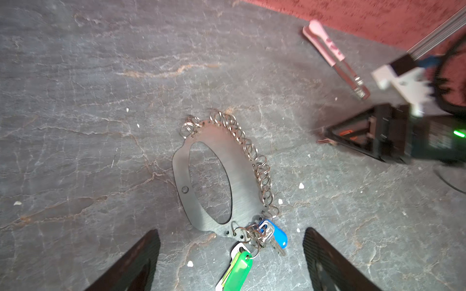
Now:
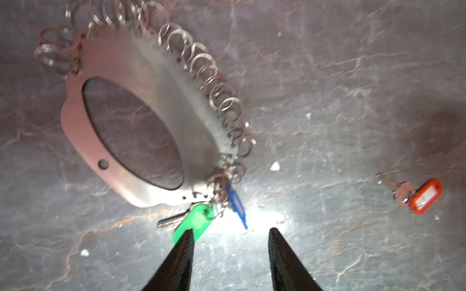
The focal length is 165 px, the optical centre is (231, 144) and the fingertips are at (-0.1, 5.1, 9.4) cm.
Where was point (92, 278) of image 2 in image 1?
[195, 288]
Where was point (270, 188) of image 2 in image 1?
[302, 200]
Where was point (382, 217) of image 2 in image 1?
[373, 216]
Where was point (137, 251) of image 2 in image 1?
[227, 258]
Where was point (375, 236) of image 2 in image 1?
[376, 230]
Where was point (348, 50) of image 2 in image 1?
[316, 123]
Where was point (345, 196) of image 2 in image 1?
[346, 202]
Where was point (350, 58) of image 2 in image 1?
[318, 127]
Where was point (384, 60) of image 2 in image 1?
[334, 127]
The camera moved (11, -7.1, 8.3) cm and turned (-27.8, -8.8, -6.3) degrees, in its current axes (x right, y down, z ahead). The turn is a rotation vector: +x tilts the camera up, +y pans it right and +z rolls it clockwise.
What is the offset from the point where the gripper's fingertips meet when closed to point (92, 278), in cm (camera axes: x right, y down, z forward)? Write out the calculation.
Match in image 1: (195, 288)
Lens distortion: small
With the camera's turn undone = (195, 288) rotated by (27.8, 8.8, 6.3) degrees = (218, 179)
Parallax in x = 218 − 92 = 126 px
Pixels from centre = 218 − 231 = -13 px
Depth = (focal length × move right − pixels from centre × move ahead) / parallax = (165 × 11 − (-13) × 8.3) / 126 = (1815 − (-107.9)) / 126 = 1922.9 / 126 = 15.3 cm
Right of the camera ≈ -12.9 cm
Down from the camera ≈ 11.7 cm
Offset = (right, down, depth) − fingertips = (-12.9, 11.7, 15.3) − (-0.1, 5.1, 9.4) = (-12.8, 6.6, 5.9) cm
Would closing now pinch that exact spot? no
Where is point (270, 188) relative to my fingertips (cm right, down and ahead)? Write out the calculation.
Match in image 1: (302, 200)
Lens distortion: small
With the camera's turn undone = (302, 200) rotated by (27.8, 8.8, 6.3) degrees = (327, 128)
Parallax in y = 128 − 188 = -60 px
Pixels from centre = 128 − 144 = -16 px
Depth = (focal length × move down − pixels from centre × move ahead) / parallax = (165 × (-7.1) − (-16) × 8.3) / (-60) = (-1171.5 − (-132.8)) / (-60) = -1038.7 / (-60) = 17.3 cm
Right of the camera ≈ 4.1 cm
Down from the camera ≈ 4.3 cm
Offset = (right, down, depth) − fingertips = (4.1, 4.3, 17.3) − (-0.1, 5.1, 9.4) = (4.2, -0.8, 7.9) cm
Would closing now pinch that exact spot? no
